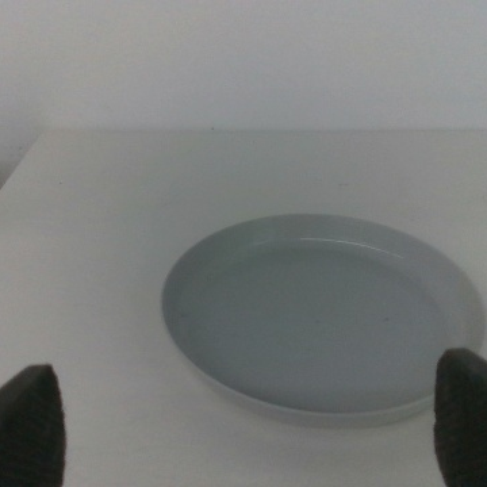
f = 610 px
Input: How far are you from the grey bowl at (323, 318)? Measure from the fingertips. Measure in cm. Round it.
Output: 26 centimeters
